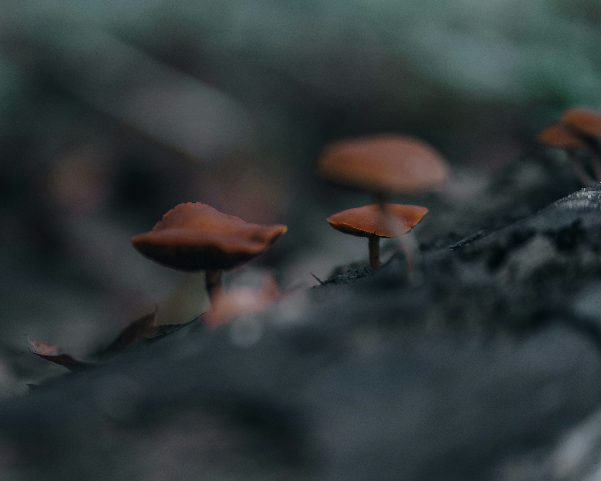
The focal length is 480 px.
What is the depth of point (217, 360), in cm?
5.6
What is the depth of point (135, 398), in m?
0.054
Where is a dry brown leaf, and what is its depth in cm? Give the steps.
Location: (57, 356)
Opposite edges: (29, 343), (90, 367)
Size in the image = sqrt((90 - 29)^2 + (367 - 343)^2) = 66 px
Real size ≈ 1.2 cm
Distance = focal length * real size / size in the image = 480 * 1.2 / 66 = 8.7 cm
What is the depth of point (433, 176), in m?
0.061
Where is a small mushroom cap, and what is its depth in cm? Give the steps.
Location: (205, 239)
Opposite edges: (131, 240), (285, 232)
Size in the image = sqrt((285 - 131)^2 + (240 - 232)^2) = 154 px
Real size ≈ 2.3 cm
Distance = focal length * real size / size in the image = 480 * 2.3 / 154 = 7.2 cm
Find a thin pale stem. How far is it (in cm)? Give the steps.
Location: (401, 237)
Opposite edges: (376, 194), (411, 272)
Size in the image = sqrt((411 - 376)^2 + (272 - 194)^2) = 85 px
Real size ≈ 1.2 cm
Distance = focal length * real size / size in the image = 480 * 1.2 / 85 = 6.8 cm
